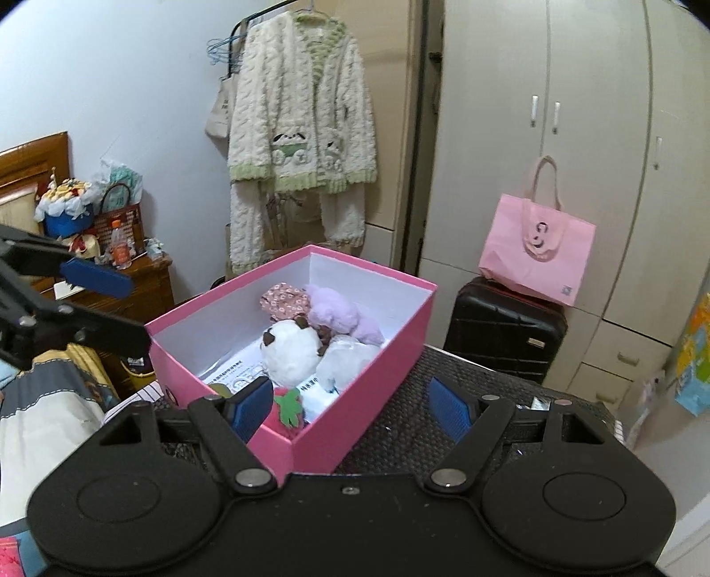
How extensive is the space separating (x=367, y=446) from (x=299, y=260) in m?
0.28

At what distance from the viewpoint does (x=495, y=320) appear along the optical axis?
894 millimetres

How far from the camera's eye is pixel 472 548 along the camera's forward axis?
3.8 cm

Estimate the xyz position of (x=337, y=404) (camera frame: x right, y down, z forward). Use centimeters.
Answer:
(-0.9, 7.1, 23.8)

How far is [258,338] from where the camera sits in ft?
1.50

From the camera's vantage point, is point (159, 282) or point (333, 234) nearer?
point (159, 282)

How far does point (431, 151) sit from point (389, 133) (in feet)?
0.58

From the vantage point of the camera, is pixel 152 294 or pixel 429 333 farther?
pixel 429 333

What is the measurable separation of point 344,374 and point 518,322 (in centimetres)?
71.9

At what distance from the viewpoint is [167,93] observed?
3.430 feet

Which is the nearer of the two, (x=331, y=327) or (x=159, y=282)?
(x=331, y=327)

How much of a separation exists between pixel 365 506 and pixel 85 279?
225mm

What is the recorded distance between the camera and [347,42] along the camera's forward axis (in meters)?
0.91

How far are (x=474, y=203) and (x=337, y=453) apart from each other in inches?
37.94

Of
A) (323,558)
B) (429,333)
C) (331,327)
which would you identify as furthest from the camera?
(429,333)

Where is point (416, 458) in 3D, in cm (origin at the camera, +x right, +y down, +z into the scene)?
(6.9, 15.7, 31.4)

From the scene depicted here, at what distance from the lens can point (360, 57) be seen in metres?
0.96

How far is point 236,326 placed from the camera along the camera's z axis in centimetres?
40.8

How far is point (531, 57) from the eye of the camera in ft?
2.23

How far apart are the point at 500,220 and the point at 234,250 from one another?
0.87m

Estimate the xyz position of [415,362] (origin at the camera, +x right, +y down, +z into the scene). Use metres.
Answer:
(0.090, 0.075, 0.445)

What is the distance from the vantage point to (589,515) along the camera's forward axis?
0.04 m

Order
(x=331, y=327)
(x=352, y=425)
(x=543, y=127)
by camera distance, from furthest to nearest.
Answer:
(x=543, y=127) > (x=331, y=327) > (x=352, y=425)
